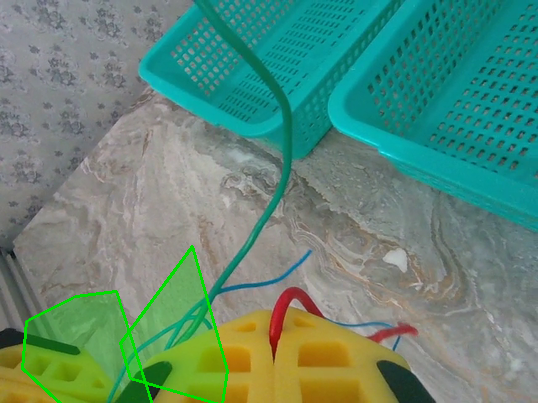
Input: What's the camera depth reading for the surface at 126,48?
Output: The picture puts the surface at 126,48 at a depth of 23.6 in.
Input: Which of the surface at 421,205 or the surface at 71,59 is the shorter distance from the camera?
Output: In the depth comparison of the surface at 421,205 and the surface at 71,59, the closer one is the surface at 421,205.
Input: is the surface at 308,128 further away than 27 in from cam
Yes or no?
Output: no
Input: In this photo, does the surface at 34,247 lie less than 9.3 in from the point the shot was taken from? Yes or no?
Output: no
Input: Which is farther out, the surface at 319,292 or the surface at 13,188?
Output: Of the surface at 319,292 and the surface at 13,188, the one sitting further away is the surface at 13,188.
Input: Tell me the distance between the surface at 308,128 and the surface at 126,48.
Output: As the crow flies, the surface at 308,128 to the surface at 126,48 is 18.0 in.
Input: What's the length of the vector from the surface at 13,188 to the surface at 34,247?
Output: The straight-line distance between the surface at 13,188 and the surface at 34,247 is 5.2 in.
